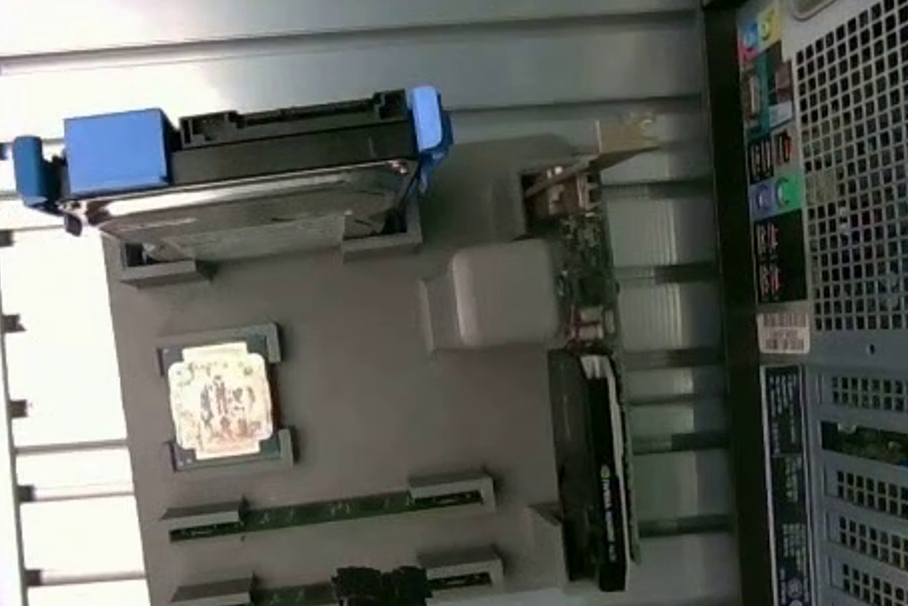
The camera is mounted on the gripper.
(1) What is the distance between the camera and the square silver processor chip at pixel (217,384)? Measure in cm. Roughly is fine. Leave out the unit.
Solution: 35
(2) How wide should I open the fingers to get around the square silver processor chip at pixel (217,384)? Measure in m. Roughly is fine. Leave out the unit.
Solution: 0.04
